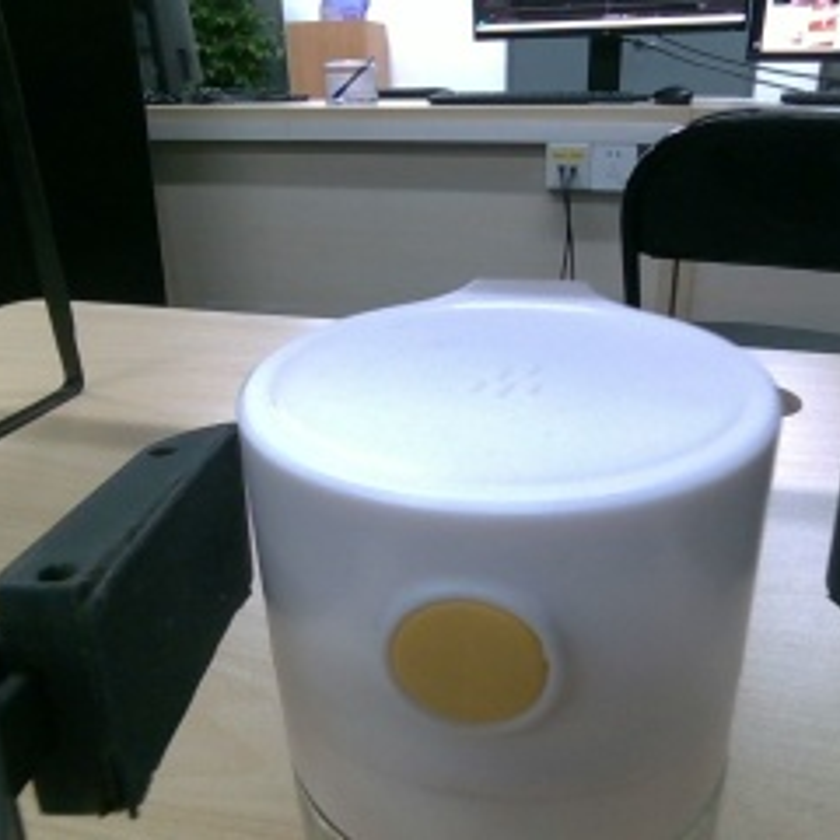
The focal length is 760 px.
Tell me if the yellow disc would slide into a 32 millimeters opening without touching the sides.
yes
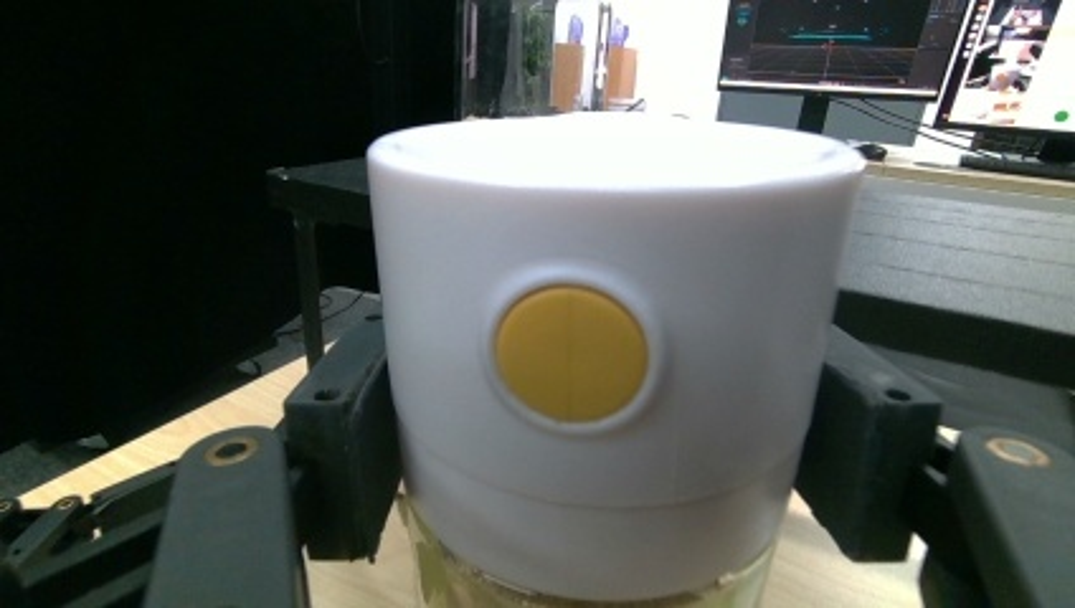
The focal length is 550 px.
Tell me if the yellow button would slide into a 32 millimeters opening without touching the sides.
yes
